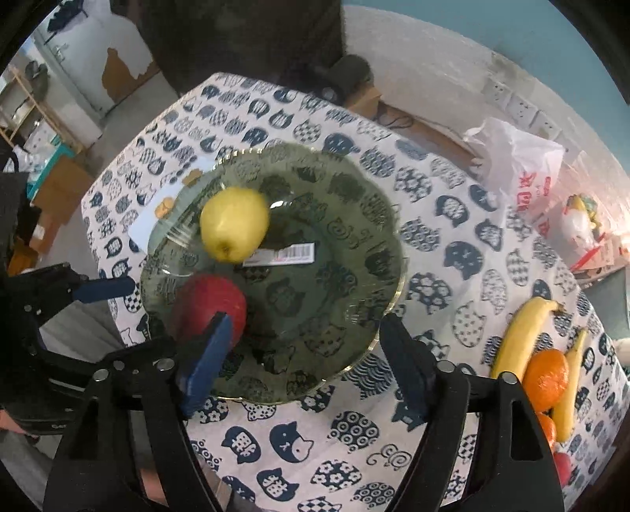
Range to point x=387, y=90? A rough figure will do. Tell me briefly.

From where the picture was taken, point x=387, y=90 is about 69 centimeters away.

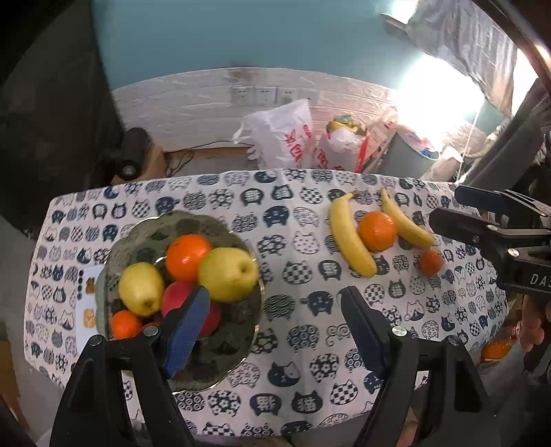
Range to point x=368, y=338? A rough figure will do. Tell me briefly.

From where the picture was taken, point x=368, y=338 is about 8 centimeters away.

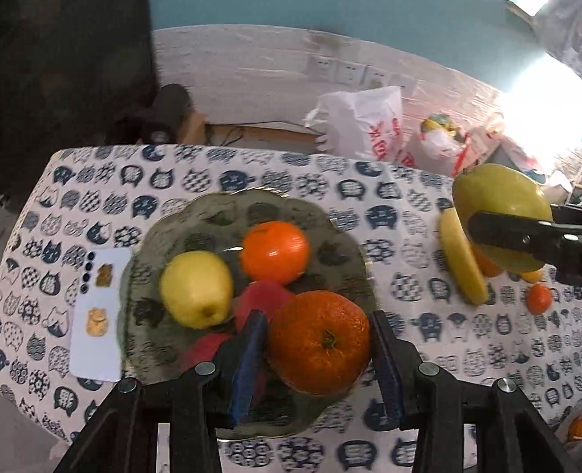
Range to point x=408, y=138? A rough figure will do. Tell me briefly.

From where the picture was taken, point x=408, y=138 is about 78 centimeters away.

